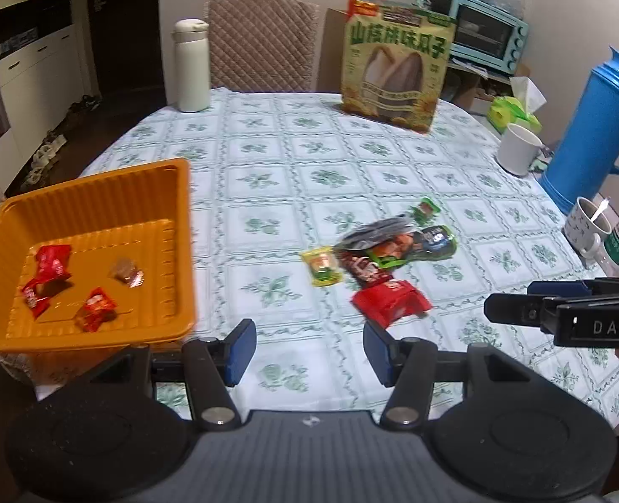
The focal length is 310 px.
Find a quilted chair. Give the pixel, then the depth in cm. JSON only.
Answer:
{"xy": [262, 46], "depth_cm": 100.2}

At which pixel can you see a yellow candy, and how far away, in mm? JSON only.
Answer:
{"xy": [321, 267], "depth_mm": 311}

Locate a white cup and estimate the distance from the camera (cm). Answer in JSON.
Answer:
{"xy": [521, 147], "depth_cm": 47.4}

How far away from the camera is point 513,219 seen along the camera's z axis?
0.42 m

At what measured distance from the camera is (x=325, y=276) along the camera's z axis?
0.31 meters

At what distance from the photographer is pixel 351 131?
0.54 meters

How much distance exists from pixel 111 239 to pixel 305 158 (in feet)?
0.97

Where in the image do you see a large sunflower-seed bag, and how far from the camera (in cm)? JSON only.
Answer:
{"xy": [397, 67], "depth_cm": 48.2}

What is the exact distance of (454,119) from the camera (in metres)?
0.67

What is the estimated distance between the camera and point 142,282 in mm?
285

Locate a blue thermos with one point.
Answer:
[599,122]

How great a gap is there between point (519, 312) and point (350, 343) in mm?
155

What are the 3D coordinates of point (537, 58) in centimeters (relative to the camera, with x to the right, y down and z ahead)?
(103.5, -87.3, 93.4)

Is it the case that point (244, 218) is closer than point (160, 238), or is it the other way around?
point (160, 238)

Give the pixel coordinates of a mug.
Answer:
[588, 227]

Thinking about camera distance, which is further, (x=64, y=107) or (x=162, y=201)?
(x=64, y=107)

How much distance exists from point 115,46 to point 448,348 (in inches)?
130.03

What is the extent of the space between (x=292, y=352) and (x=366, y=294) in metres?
0.09

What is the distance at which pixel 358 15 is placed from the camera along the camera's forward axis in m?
0.42

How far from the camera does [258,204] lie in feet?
1.23

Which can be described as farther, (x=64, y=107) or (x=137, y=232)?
(x=64, y=107)

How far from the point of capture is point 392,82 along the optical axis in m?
0.51

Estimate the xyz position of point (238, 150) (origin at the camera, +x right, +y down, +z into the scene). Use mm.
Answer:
(-110, -157, 460)
